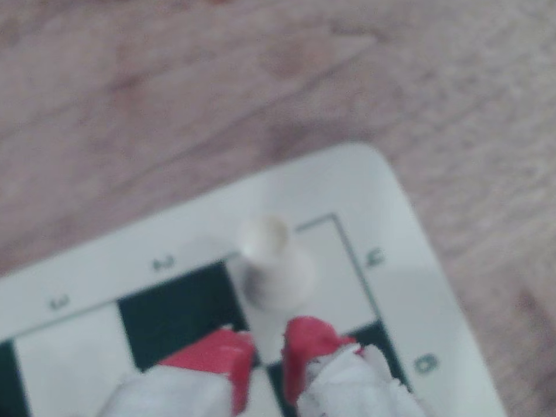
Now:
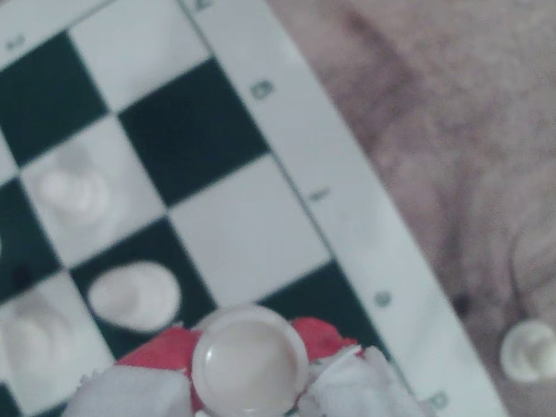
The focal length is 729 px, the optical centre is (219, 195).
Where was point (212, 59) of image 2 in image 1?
[378, 323]
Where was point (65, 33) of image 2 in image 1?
[221, 265]
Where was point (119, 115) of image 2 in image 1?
[269, 368]
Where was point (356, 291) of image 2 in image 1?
out of view
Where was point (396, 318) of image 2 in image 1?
out of view
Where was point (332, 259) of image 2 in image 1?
out of view
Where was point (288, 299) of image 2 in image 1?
out of view
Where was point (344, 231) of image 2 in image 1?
out of view
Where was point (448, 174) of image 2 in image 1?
out of view
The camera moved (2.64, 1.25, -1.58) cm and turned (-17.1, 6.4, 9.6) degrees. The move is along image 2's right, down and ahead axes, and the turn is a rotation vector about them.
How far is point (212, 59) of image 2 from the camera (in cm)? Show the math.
Match in image 1: (378, 323)
Lens distortion: too large to triangulate
Estimated depth ≈ 23.4 cm
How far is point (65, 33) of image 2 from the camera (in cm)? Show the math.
Match in image 1: (221, 265)
Lens distortion: too large to triangulate
Estimated depth ≈ 24.4 cm
